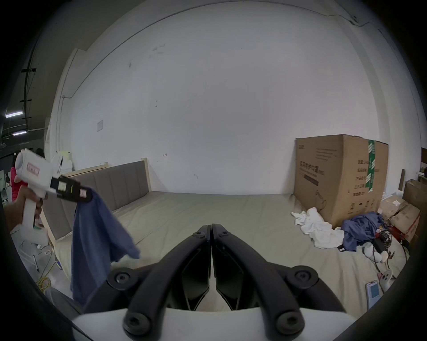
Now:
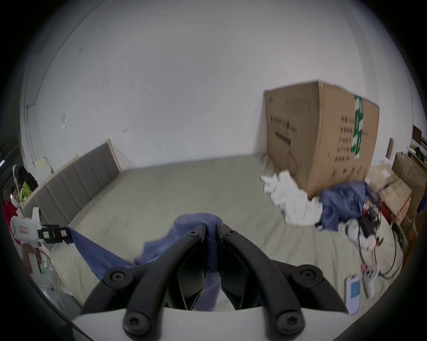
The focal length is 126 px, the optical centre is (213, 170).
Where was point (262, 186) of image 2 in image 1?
[293, 220]
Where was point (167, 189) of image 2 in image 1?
[206, 215]
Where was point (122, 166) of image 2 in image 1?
[153, 187]
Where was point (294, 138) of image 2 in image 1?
[321, 180]
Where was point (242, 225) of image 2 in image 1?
[280, 249]
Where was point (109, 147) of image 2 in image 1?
[145, 165]
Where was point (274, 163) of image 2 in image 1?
[301, 203]
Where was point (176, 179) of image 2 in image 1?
[214, 208]
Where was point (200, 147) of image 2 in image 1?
[235, 183]
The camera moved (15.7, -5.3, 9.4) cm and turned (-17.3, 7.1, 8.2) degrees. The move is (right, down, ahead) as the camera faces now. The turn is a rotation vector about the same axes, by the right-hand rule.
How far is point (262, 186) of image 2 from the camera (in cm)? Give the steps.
Same point in image 1: (293, 220)
Lens distortion: too large to triangulate
Depth by eye ≈ 62.4 cm
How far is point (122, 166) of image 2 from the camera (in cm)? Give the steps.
Same point in image 1: (153, 187)
Lens distortion: too large to triangulate
Depth by eye ≈ 117.4 cm
